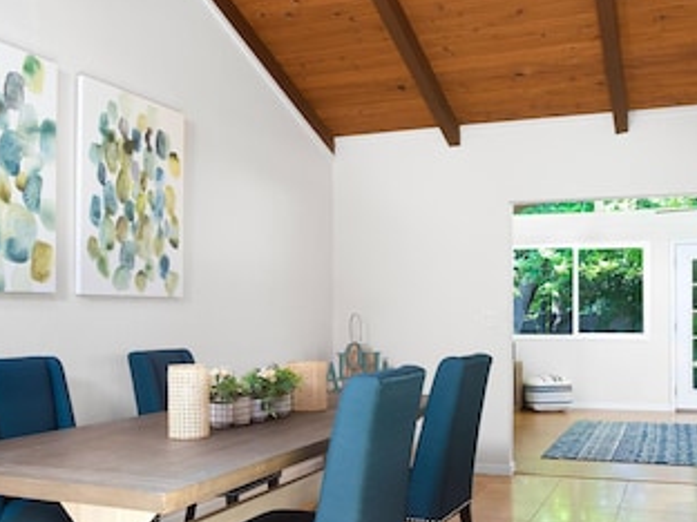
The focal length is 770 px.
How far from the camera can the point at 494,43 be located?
4.84m

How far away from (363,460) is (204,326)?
2558mm

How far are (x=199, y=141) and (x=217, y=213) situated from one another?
16.5 inches

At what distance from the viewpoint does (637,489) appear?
4.81 m

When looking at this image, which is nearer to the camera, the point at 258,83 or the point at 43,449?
the point at 43,449

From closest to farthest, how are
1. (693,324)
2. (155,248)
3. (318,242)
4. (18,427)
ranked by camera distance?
(18,427) → (155,248) → (318,242) → (693,324)

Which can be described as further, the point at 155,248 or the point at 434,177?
the point at 434,177

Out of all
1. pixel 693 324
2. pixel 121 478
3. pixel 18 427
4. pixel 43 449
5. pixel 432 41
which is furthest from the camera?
pixel 693 324

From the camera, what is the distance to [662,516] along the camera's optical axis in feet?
13.6

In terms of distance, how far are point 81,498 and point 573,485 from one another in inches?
154

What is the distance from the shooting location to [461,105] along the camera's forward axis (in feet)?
18.2

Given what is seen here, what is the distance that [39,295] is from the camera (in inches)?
132

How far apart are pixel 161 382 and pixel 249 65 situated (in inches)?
90.3

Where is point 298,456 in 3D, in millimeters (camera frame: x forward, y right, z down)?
(2253, -146, 578)

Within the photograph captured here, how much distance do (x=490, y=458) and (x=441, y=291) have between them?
1.28m

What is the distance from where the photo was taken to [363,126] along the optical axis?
5.92 m

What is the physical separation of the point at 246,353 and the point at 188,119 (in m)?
1.45

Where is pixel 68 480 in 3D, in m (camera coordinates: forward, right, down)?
(1.90, -0.68, 0.54)

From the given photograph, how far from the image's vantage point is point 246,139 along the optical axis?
4972 mm

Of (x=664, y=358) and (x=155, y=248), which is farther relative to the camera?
(x=664, y=358)

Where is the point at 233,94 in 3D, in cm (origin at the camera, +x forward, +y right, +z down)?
(486, -69, -101)

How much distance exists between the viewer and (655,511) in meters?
4.24

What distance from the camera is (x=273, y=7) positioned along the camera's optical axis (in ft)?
15.7
